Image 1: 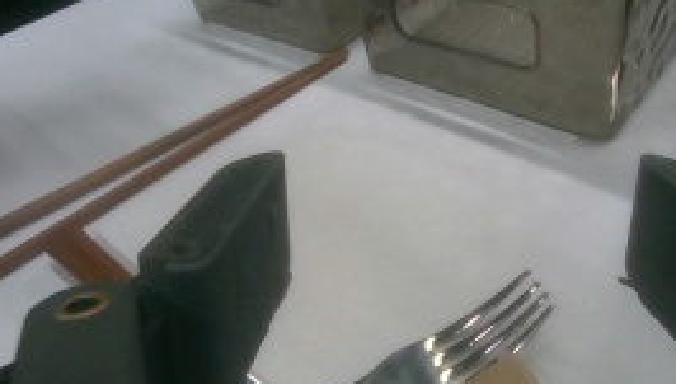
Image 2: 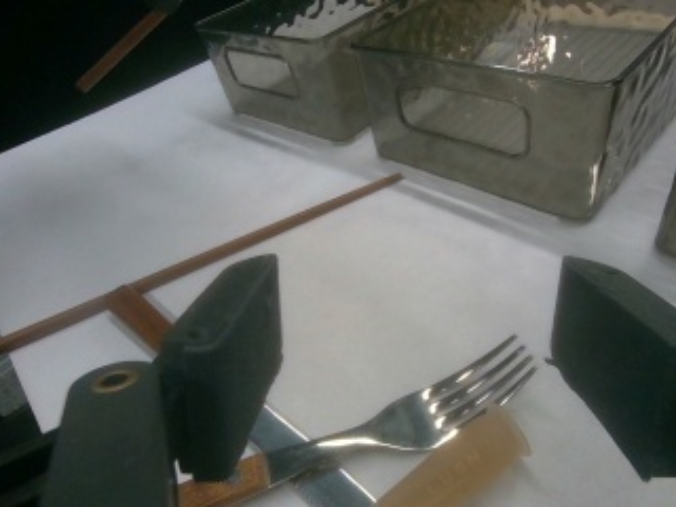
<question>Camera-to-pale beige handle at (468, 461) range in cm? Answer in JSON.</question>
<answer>{"estimate_cm": 14.5}</answer>
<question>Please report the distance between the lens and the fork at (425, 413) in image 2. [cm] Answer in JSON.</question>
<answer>{"estimate_cm": 17.6}</answer>
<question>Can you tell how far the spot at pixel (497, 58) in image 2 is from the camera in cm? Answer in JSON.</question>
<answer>{"estimate_cm": 37.8}</answer>
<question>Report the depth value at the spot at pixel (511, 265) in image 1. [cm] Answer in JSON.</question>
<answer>{"estimate_cm": 20.6}</answer>
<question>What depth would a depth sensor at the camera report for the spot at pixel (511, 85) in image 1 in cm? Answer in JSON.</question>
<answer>{"estimate_cm": 25.1}</answer>
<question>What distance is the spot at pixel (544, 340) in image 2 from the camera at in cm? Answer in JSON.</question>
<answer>{"estimate_cm": 18.7}</answer>
